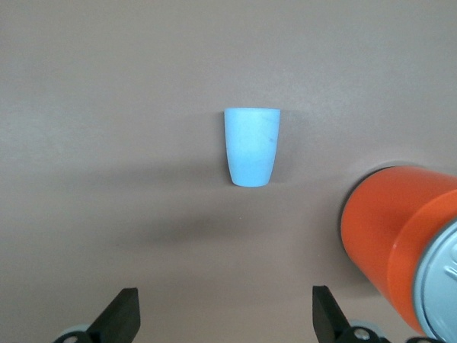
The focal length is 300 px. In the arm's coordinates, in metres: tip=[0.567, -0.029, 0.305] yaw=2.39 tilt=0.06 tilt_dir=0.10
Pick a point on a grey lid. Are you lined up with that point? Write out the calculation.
Grey lid: pixel (427, 263)
Spot straight below the gripper: (243, 192)
Gap right in the image ≈ 0.173 m
Gap up in the image ≈ -0.030 m
Image right, in the arm's axes = (cos(yaw), sin(yaw)) = (cos(2.39), sin(2.39)) = (-0.731, 0.683)
Image up, in the arm's axes = (-sin(yaw), cos(yaw)) = (-0.683, -0.731)
Move = gap right × image right + gap up × image up = 0.173 × (-0.731, 0.683) + (-0.030) × (-0.683, -0.731) = (-0.106, 0.140) m
Target = tip + move = (0.567, -0.029) + (-0.106, 0.140) = (0.461, 0.111) m
Distance to move = √((-0.106)² + 0.140²) = 0.176 m
Lined up (within 0.02 m)? 0.176 ≥ 0.02, so no
